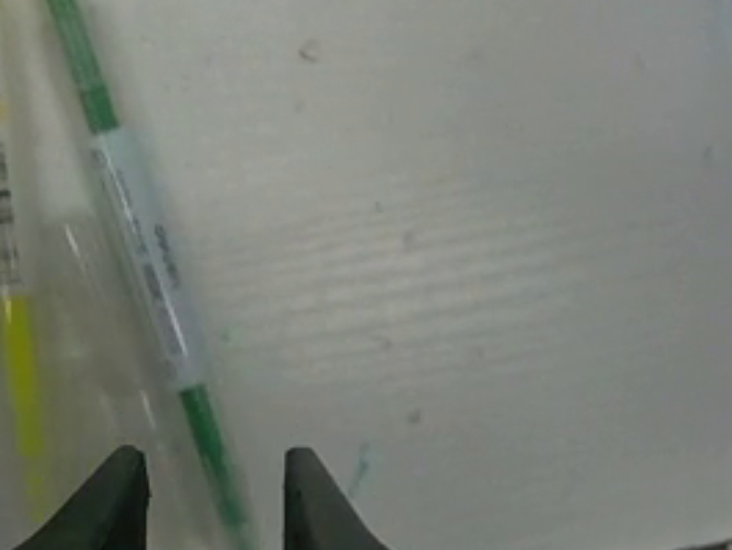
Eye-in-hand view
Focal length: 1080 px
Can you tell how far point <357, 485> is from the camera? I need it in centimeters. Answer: Approx. 21.6 centimeters
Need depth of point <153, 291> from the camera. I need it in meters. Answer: Approx. 0.195 meters
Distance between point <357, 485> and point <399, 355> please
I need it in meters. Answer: Approx. 0.028 meters
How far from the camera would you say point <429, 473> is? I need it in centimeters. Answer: Approx. 22.0 centimeters
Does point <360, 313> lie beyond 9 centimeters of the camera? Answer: Yep
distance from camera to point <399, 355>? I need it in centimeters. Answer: Approx. 21.4 centimeters
